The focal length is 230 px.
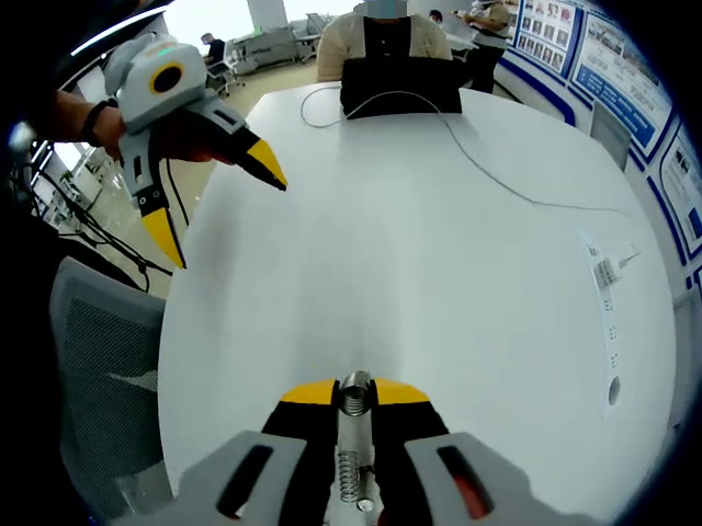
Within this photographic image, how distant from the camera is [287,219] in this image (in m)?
0.247

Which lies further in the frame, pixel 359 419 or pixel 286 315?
pixel 286 315

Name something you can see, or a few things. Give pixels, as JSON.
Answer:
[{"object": "spring", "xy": [348, 473]}]

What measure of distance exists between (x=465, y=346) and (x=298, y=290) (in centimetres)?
16.1

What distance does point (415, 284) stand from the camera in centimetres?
20.8

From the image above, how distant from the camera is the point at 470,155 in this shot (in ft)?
0.923

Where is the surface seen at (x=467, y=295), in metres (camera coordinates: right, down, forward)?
(0.106, 0.022, 0.200)

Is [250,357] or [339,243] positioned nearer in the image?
[250,357]

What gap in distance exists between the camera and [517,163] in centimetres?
27.6

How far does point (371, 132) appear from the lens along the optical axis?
0.310 meters

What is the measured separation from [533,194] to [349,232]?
275 mm

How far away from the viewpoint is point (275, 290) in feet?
0.699

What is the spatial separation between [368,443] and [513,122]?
1.989 feet

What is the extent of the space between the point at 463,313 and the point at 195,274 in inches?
11.47

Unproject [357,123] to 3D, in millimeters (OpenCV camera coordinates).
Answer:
(2, -243, 323)

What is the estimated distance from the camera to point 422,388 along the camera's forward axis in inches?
6.71

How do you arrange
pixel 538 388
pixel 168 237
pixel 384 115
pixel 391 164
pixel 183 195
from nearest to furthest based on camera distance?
1. pixel 168 237
2. pixel 538 388
3. pixel 391 164
4. pixel 384 115
5. pixel 183 195

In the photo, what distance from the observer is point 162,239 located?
4.52 inches
